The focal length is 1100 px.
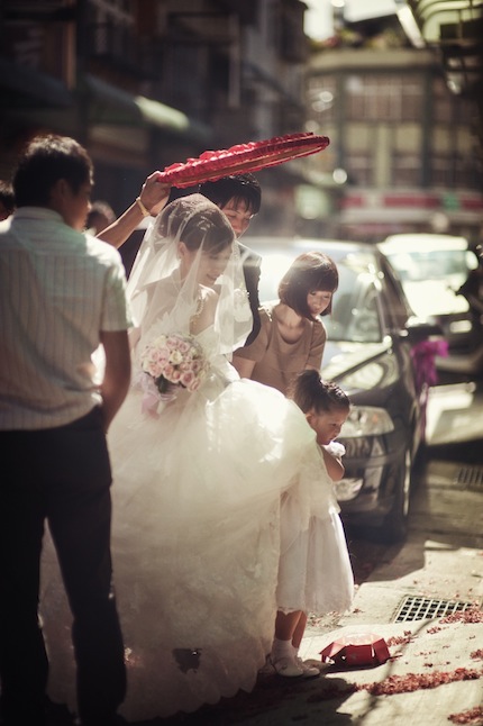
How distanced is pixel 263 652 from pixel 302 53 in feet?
120

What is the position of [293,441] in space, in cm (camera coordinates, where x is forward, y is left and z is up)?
(411, -20, -29)

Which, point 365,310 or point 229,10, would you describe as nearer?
point 365,310

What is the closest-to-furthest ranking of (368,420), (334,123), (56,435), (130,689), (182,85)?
(56,435)
(130,689)
(368,420)
(182,85)
(334,123)

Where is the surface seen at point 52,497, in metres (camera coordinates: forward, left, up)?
(3.34, 0.58, -0.41)

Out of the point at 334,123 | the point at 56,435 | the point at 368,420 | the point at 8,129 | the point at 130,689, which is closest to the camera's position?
the point at 56,435

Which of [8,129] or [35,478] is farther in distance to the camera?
[8,129]

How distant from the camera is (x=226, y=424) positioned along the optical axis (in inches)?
163

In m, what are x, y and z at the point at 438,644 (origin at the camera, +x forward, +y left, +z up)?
(4.68, -0.84, -1.20)

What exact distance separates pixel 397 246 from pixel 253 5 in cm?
1441

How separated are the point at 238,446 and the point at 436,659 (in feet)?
4.18

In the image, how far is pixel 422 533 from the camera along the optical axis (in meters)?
7.09

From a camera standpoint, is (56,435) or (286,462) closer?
(56,435)

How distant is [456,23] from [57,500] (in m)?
7.88

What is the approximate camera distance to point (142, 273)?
4.49 m

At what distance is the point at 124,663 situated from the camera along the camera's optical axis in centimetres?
350

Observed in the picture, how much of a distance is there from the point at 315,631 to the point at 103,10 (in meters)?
15.5

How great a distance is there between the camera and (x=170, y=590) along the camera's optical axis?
158 inches

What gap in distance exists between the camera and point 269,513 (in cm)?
416

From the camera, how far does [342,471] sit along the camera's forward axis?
4.43m

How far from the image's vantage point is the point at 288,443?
13.4ft

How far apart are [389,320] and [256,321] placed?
8.53 ft

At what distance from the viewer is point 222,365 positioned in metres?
4.38
